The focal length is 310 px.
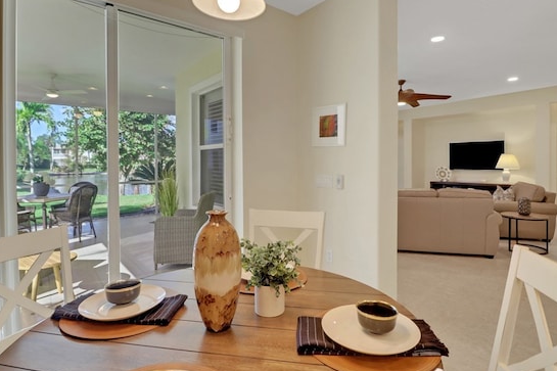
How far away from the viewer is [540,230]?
4.31 m

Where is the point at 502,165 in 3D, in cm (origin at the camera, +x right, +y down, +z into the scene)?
(499, -46, 672)

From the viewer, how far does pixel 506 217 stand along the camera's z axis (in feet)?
13.5

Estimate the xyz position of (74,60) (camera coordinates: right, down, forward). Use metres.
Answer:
(-1.36, -0.83, 2.04)

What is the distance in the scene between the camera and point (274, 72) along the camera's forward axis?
9.24 ft

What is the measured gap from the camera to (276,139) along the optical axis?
2.86 metres

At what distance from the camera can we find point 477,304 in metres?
2.61

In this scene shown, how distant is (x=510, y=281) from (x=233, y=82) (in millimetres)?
2369

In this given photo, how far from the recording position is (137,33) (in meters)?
2.23

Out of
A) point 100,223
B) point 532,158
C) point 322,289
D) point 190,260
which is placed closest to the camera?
point 322,289

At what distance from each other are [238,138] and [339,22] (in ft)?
4.20

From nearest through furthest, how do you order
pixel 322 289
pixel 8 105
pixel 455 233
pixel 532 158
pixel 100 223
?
pixel 322 289
pixel 8 105
pixel 100 223
pixel 455 233
pixel 532 158

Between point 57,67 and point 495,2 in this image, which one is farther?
point 495,2

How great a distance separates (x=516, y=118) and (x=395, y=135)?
6.67m

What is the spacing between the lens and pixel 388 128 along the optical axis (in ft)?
7.44

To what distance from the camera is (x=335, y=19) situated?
2.54 meters

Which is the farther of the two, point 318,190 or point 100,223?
point 318,190

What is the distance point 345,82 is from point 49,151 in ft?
7.10

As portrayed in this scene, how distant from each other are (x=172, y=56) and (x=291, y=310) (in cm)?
224

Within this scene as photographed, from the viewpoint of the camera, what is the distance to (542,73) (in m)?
4.84

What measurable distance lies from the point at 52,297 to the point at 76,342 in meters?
1.60

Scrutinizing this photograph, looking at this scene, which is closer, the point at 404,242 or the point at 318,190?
the point at 318,190

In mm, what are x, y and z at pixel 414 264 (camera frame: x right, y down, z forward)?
(1642, 945, 3695)
